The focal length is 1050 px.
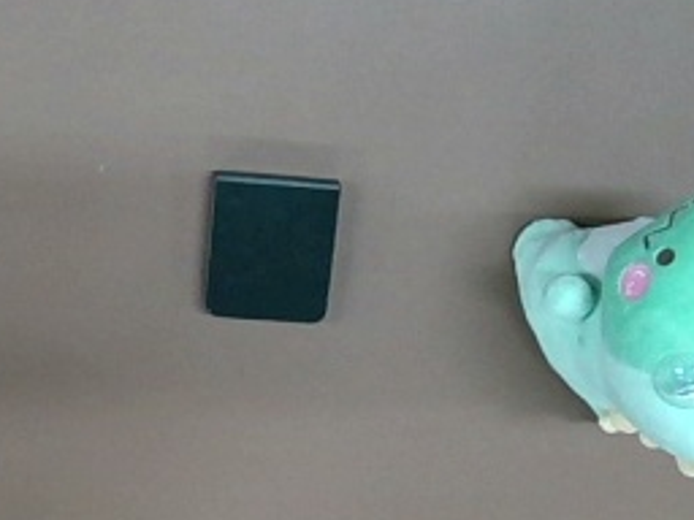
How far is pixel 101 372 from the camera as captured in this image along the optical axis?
2.042 feet

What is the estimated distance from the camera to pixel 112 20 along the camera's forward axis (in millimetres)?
577

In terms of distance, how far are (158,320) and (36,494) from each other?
0.140 m

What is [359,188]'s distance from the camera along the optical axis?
61.6 centimetres

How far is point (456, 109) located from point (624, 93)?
0.093 meters

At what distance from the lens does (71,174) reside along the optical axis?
593 mm

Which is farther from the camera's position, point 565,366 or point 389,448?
point 389,448

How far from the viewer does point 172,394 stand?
2.070 feet

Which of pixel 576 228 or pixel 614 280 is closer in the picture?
pixel 614 280

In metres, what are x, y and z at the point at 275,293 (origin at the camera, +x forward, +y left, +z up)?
(0.615, 0.043, -0.020)

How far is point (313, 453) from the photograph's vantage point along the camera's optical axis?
2.137ft

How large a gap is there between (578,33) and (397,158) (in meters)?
0.117

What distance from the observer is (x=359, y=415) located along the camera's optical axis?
64.9 cm

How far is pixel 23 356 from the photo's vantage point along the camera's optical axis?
61.3 centimetres

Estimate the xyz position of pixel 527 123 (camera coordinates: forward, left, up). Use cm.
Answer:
(61.9, -9.8, 7.5)

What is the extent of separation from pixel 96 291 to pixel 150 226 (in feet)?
0.168

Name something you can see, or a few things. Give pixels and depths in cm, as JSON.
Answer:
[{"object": "green plush dinosaur", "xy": [692, 326], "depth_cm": 47.8}, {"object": "small black phone", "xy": [275, 247], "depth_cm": 60.8}]

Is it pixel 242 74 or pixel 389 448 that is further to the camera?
pixel 389 448
